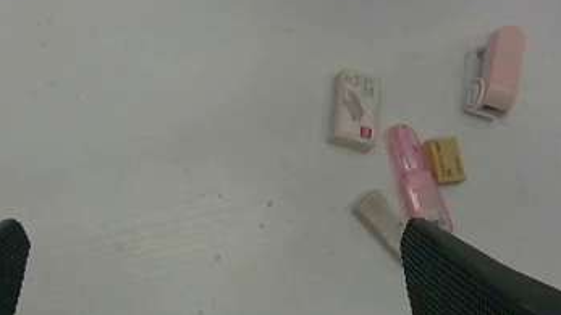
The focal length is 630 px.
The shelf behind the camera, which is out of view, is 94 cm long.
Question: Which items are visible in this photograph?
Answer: A stapler-like object, small boxes, a marker-like object, a small flat bar and two gripper fingers.

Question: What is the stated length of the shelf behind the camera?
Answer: The shelf is stated to be 94 cm long.

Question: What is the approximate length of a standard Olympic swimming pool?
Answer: A standard Olympic swimming pool is 50 metres long.

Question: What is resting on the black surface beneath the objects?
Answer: The surface is whitish, not black.

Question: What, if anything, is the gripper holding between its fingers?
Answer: The gripper is open and is not holding anything between its fingers.

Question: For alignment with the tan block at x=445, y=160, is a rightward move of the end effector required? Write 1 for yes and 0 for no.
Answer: 1

